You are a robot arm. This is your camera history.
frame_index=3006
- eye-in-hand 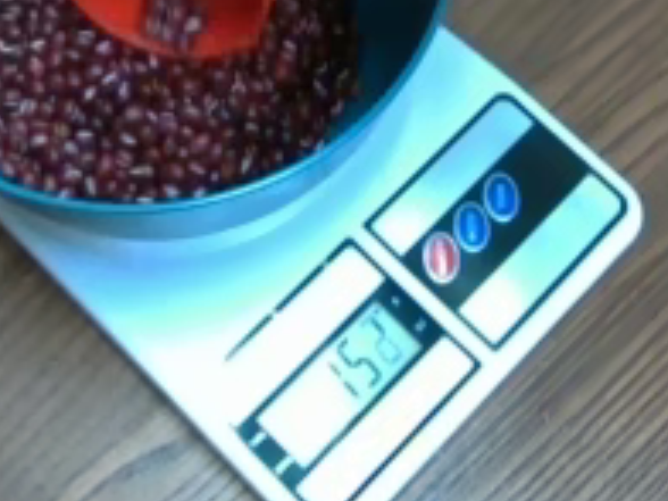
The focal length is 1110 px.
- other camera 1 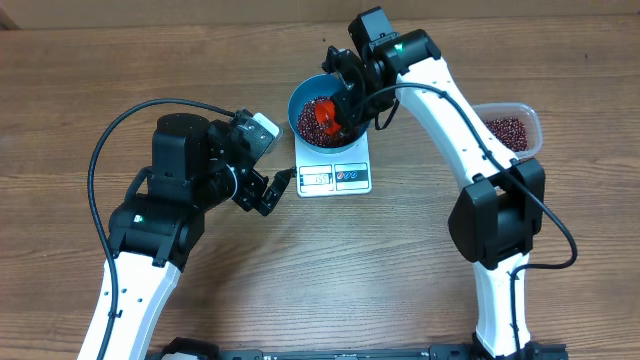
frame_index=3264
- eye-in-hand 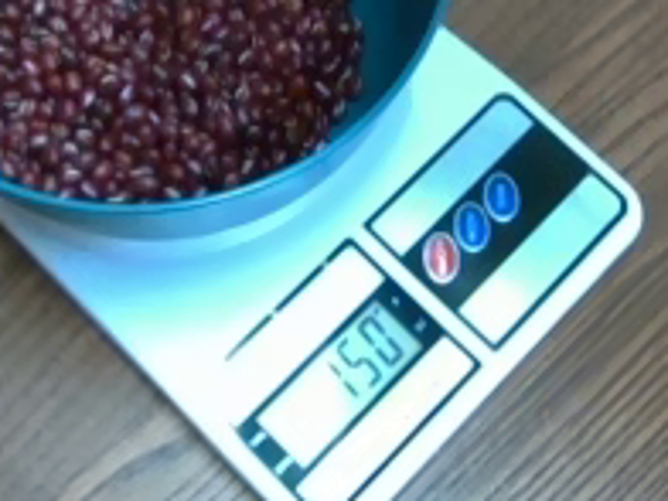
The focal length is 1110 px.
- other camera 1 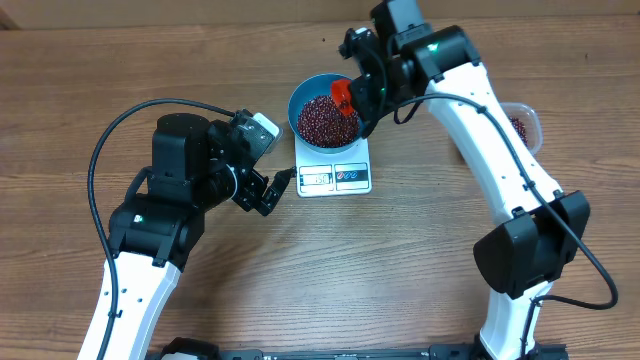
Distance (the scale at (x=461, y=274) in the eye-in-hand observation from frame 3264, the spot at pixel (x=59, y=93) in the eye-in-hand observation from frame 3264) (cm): 13.5
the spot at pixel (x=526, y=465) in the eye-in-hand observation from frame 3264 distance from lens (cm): 34.8
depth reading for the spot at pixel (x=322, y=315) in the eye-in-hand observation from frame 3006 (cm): 34.1
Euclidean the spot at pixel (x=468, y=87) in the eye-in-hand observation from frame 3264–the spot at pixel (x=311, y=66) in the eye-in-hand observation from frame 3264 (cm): 5.9
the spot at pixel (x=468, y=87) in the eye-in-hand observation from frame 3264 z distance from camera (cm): 36.8
